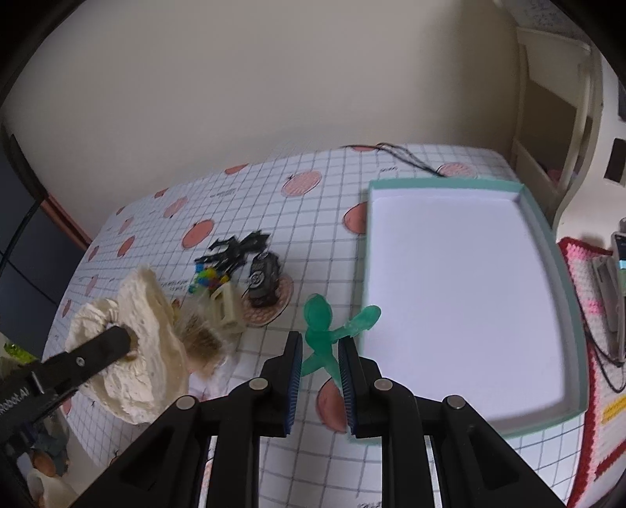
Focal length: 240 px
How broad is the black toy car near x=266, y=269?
Just about 3.2 cm.
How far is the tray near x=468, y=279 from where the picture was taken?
Close to 21.3 cm.
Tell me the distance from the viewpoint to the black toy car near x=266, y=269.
The black toy car near x=266, y=269 sits about 25.6 cm away.
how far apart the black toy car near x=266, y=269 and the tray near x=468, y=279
Somewhere around 21.5 cm.
